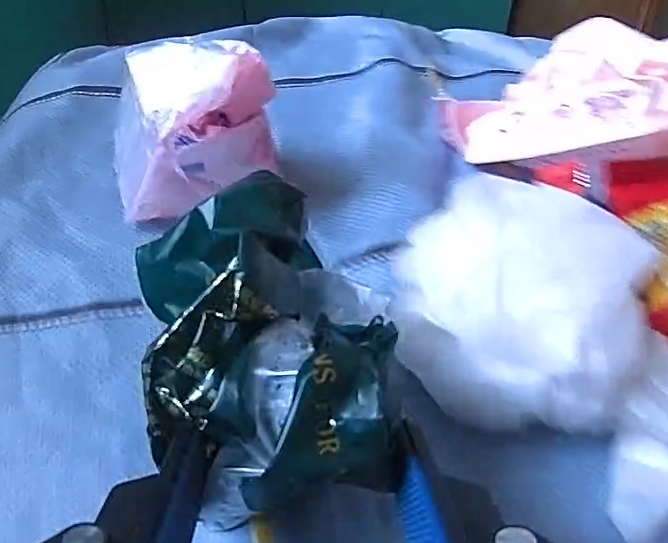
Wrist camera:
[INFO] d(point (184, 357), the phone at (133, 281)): Not in frame.
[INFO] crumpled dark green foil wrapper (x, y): (334, 414)
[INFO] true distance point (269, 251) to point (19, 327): 10.6 centimeters.
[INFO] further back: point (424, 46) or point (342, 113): Point (424, 46).
